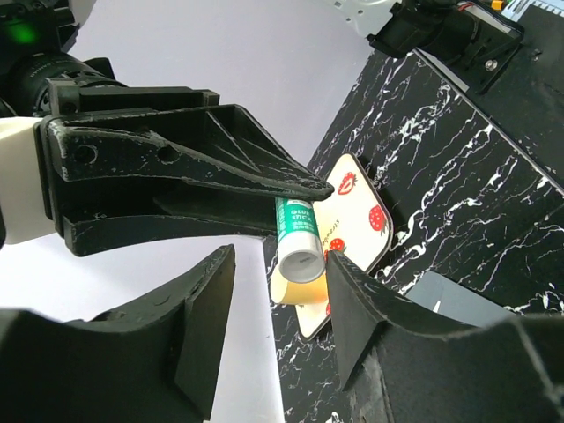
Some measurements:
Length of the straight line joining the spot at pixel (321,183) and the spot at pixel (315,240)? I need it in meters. 0.043
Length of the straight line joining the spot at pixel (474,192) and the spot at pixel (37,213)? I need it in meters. 0.456
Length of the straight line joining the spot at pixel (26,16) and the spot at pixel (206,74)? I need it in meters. 0.613
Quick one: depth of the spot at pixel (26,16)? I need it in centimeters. 19.9
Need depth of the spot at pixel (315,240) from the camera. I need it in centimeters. 14.7
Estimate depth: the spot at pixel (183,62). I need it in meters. 0.751
